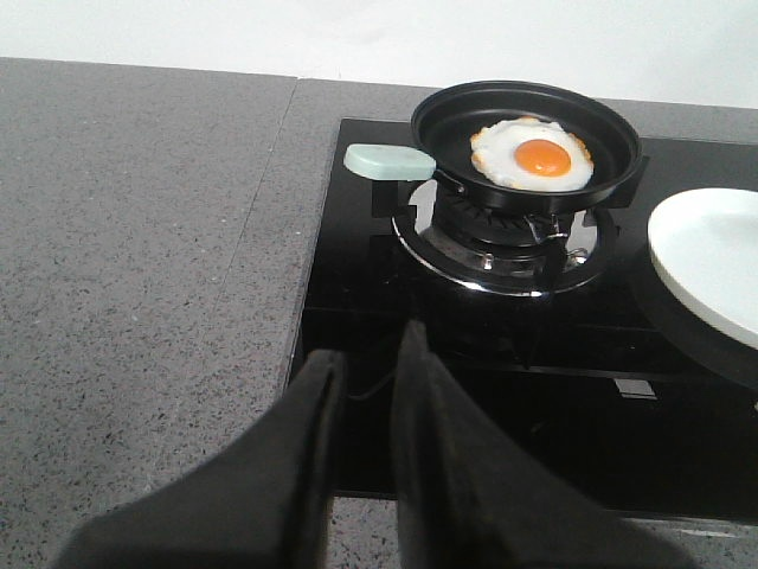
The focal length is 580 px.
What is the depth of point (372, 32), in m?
0.66
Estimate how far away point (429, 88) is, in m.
0.69
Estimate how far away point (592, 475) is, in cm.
31.3
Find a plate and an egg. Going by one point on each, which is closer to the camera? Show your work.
Plate: at (704, 228), depth ≈ 47.7 cm
Egg: at (525, 153), depth ≈ 42.4 cm
Comparison: 42.4 < 47.7
Answer: egg
